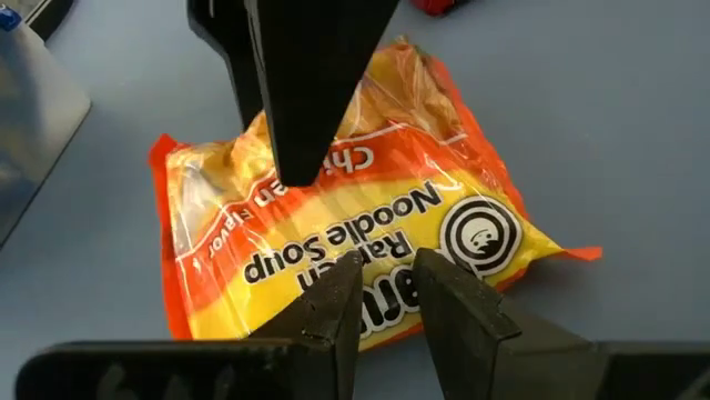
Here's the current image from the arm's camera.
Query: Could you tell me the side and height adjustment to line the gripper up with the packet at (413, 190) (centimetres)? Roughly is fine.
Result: Right 1 centimetre / up 2 centimetres.
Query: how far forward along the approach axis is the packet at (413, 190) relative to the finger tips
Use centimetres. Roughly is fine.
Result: 1 centimetre.
